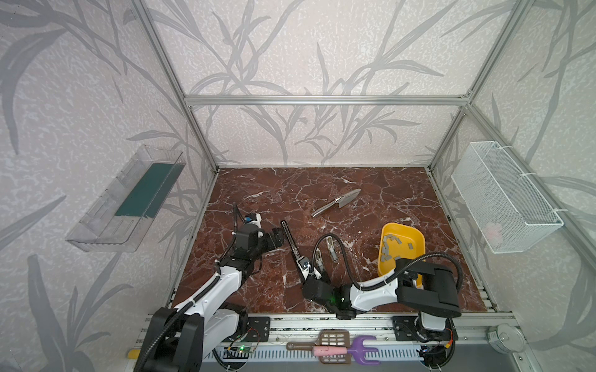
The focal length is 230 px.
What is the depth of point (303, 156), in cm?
123.3
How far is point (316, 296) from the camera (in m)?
0.630
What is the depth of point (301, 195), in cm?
111.9
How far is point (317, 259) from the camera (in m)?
0.879
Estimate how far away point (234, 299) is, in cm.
82.1
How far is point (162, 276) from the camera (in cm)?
85.7
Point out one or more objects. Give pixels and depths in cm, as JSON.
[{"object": "green sponge in bin", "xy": [151, 195], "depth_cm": 64.2}, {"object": "silver metal trowel", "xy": [342, 200], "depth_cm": 108.1}]
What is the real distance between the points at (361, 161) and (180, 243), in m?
0.962
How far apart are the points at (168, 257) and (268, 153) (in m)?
0.646
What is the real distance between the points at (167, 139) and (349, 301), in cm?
87.7
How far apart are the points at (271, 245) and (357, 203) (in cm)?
48.0
